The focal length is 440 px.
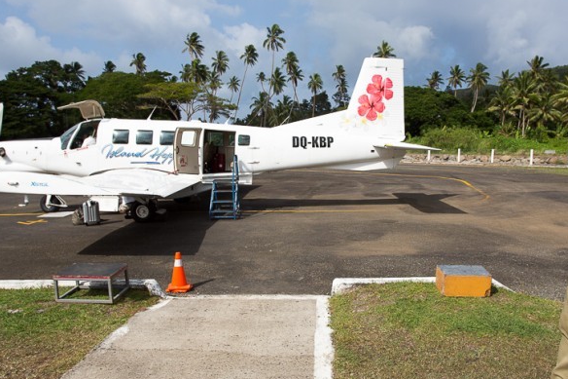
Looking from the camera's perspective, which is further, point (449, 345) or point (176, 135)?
point (176, 135)

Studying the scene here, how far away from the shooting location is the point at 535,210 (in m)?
13.8

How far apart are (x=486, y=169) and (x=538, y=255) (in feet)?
74.3

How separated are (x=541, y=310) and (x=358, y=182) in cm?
1654

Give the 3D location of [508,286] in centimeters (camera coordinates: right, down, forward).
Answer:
(363, 157, 688)

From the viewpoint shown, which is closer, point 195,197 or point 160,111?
point 195,197

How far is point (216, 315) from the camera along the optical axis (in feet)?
19.2

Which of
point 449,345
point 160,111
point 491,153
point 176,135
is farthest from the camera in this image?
point 160,111

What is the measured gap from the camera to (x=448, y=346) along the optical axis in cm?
450

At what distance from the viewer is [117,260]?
9063 mm

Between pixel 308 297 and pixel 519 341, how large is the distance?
2.93 metres

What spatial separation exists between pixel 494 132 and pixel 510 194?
1554 inches

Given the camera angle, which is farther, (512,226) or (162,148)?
(162,148)

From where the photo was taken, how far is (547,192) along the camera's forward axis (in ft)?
58.2

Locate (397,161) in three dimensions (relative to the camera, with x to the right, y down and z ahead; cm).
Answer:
(376, -92, 1452)

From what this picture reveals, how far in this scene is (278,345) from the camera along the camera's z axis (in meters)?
4.84

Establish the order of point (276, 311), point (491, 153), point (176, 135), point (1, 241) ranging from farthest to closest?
point (491, 153), point (176, 135), point (1, 241), point (276, 311)

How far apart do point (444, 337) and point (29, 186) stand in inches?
323

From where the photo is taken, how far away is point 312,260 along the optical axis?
343 inches

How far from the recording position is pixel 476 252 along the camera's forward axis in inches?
354

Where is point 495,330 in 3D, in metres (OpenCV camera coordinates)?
(2.39, 1.59, 4.78)

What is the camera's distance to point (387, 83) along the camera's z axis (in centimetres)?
1446

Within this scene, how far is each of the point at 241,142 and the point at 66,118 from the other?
61.7m
